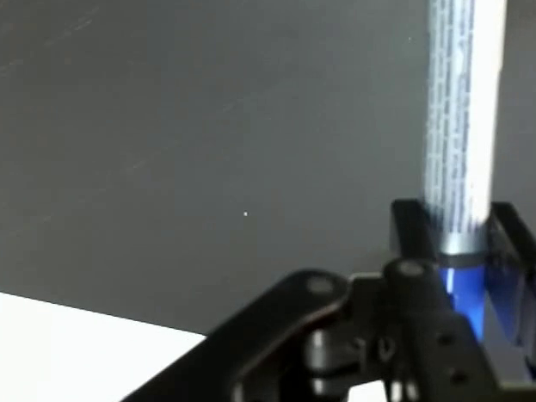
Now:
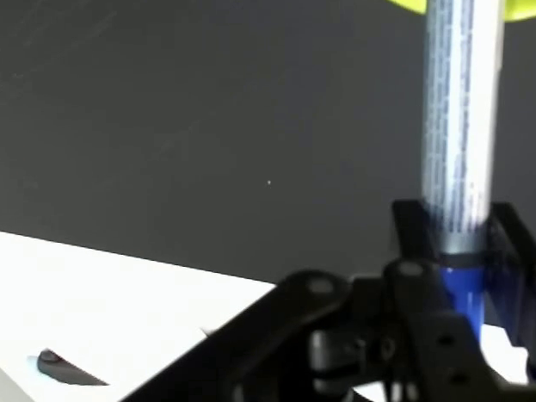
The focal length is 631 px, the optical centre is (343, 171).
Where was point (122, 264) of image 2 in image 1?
[56, 319]
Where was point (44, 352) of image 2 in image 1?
out of view
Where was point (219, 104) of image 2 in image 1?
[201, 119]
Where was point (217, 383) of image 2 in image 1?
on the gripper
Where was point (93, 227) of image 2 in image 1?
[29, 271]
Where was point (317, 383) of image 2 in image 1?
on the gripper
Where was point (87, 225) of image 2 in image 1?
[22, 268]
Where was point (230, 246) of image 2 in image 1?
[187, 295]
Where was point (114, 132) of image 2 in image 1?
[75, 151]
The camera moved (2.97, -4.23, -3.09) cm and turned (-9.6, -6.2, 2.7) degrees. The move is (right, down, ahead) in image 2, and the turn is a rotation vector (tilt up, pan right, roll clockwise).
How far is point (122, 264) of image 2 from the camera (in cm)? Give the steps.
In image 1: (56, 319)
Lens distortion: small
With the camera's turn undone = (56, 319) rotated by (9.6, 6.2, -2.7) degrees = (145, 218)
Disparity in y = 218 − 264 = -46 px
Pixels from centre = 218 − 171 = 47 px
Depth = (focal length × move down − pixels from centre × move ahead) / disparity = (631 × (-4.23) − 47 × (-3.09)) / (-46) = (-2669.13 − (-145.23)) / (-46) = -2523.9 / (-46) = 54.9 cm
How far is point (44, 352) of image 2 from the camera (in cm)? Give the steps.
In image 1: out of view, so can't triangulate
Estimated depth ≈ 78.0 cm
